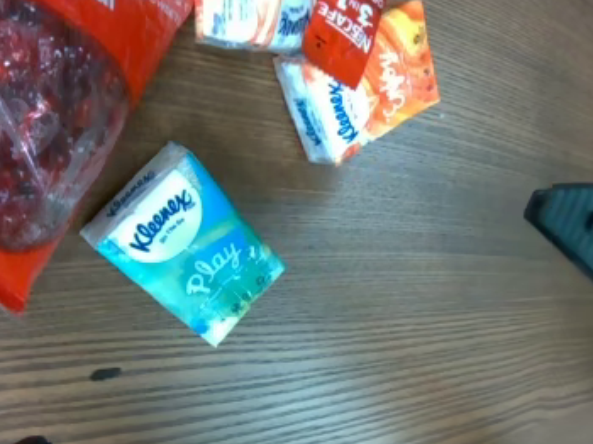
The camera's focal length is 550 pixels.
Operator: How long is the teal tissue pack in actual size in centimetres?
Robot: approximately 7.2cm
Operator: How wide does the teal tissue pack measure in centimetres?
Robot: approximately 4.8cm
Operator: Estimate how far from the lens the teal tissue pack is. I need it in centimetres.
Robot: approximately 21.6cm
